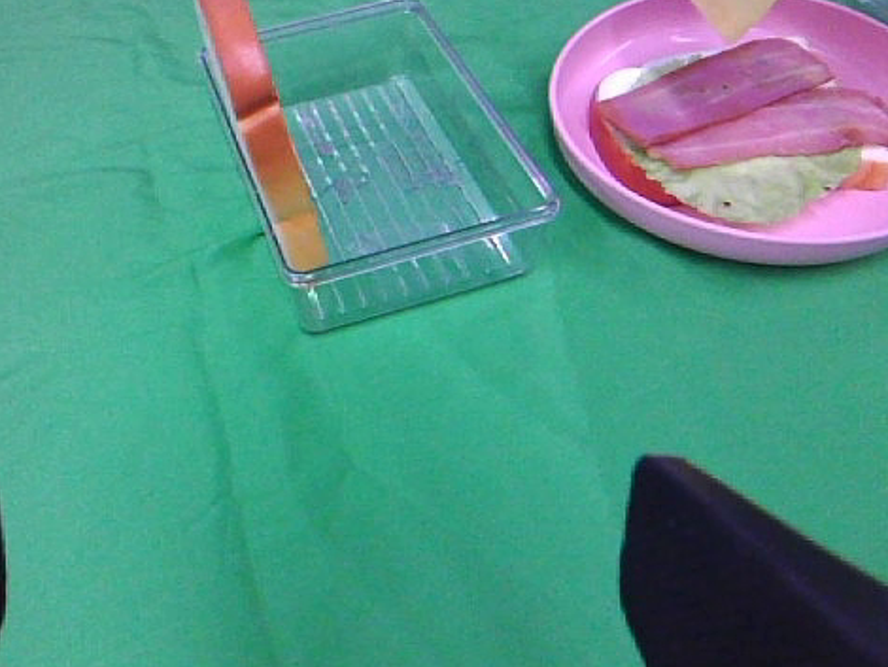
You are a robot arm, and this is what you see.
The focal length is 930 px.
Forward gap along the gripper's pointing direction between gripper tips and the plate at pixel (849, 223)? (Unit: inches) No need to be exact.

13 in

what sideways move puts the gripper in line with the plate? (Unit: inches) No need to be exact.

11 in to the right

